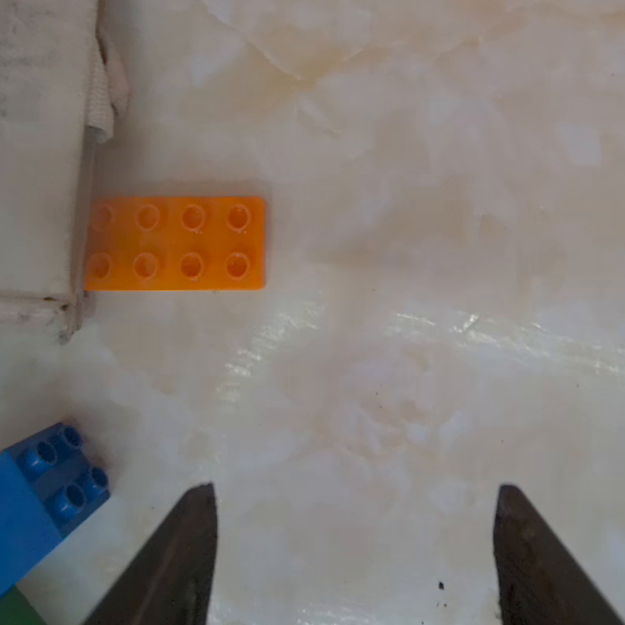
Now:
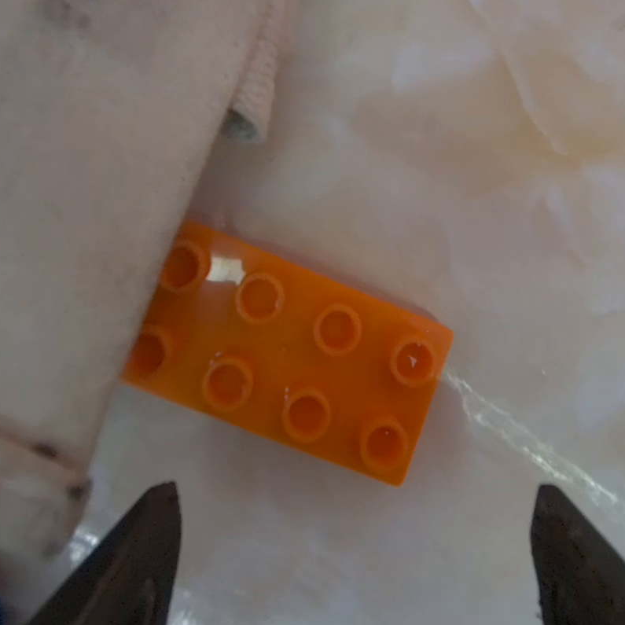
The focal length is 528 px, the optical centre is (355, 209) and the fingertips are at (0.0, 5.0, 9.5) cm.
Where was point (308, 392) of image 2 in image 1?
[187, 254]
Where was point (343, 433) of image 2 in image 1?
[213, 268]
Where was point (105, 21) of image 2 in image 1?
[13, 109]
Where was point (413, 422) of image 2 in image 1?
[253, 251]
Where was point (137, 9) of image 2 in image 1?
[25, 98]
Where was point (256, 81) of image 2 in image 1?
[97, 108]
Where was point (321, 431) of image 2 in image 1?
[201, 272]
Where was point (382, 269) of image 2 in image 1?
[219, 183]
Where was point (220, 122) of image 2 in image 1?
[83, 132]
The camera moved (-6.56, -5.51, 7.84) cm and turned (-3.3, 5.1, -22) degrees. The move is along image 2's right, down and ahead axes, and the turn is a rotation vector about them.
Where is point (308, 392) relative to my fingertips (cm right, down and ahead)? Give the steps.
Match in image 1: (187, 254)
Lens distortion: small
Corrected for the turn = (187, 254) rotated by (3.3, -5.1, 22) degrees = (136, 148)
Shift in y = 148 - 392 = -244 px
Pixels from centre = 148 - 209 = -61 px
Depth = (focal length * move down - pixels from centre * move ahead) / shift = (528 * (-5.51) - (-61) * 7.84) / (-244) = (-2909.28 - (-478.24)) / (-244) = -2431.04 / (-244) = 10.0 cm
Right of the camera: about -0.9 cm
Down from the camera: about 3.2 cm
From the fingertips = (right, down, depth) - fingertips = (-0.9, 3.2, 10.0) - (0.0, 5.0, 9.5) = (-0.9, -1.8, 0.5) cm
Would closing now pinch that exact spot? maybe
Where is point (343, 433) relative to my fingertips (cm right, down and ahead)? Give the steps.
Match in image 1: (213, 268)
Lens distortion: small
Corrected for the turn = (213, 268) rotated by (3.3, -5.1, 22) degrees = (156, 171)
Shift in y = 171 - 433 = -262 px
Pixels from centre = 171 - 209 = -38 px
Depth = (focal length * move down - pixels from centre * move ahead) / shift = (528 * (-5.51) - (-38) * 7.84) / (-262) = (-2909.28 - (-297.92)) / (-262) = -2611.36 / (-262) = 10.0 cm
Right of the camera: about -0.2 cm
Down from the camera: about 4.0 cm
From the fingertips = (right, down, depth) - fingertips = (-0.2, 4.0, 10.0) - (0.0, 5.0, 9.5) = (-0.2, -1.0, 0.5) cm
Would closing now pinch that exact spot? maybe
